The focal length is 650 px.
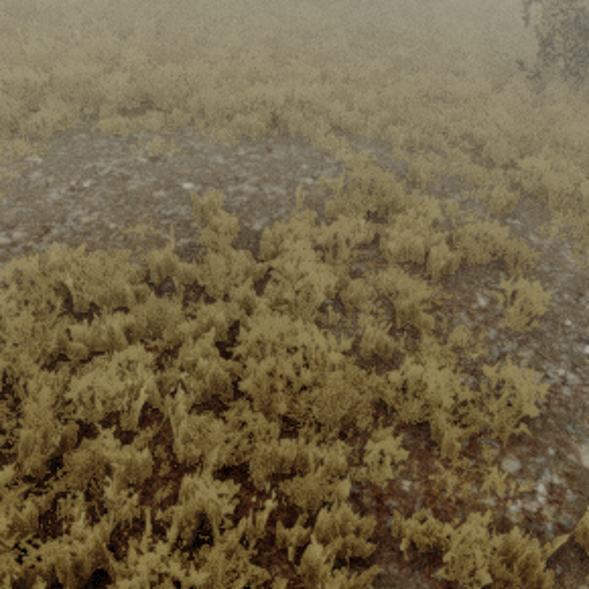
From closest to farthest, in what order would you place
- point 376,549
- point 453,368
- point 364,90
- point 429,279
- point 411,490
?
point 376,549 → point 411,490 → point 453,368 → point 429,279 → point 364,90

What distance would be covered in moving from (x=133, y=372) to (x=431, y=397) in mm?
2600

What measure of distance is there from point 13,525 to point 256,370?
1929 millimetres

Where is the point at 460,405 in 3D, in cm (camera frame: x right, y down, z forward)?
(160, 102, 617)

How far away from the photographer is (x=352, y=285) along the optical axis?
7.51 metres

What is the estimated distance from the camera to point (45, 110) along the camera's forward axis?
34.1 ft

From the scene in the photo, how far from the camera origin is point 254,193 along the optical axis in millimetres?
9634

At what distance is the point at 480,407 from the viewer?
6346 mm

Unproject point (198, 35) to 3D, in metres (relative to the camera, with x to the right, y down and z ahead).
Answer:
(-2.21, -6.17, 15.31)

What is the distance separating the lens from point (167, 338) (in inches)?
266

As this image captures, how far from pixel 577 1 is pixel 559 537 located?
43.6 ft

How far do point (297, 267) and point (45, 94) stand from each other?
224 inches

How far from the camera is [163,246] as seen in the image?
8293 mm

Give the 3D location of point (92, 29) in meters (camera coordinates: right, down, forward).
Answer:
(-4.45, -6.06, 15.04)

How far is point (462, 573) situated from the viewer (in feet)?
15.9

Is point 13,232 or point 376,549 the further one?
point 13,232

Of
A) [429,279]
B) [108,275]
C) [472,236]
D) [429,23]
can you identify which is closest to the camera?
[108,275]

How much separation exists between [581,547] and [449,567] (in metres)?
1.25

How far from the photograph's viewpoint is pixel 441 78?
46.2 feet

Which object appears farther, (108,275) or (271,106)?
(271,106)

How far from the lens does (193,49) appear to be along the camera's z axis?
14.3 m

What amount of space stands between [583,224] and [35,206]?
25.8ft
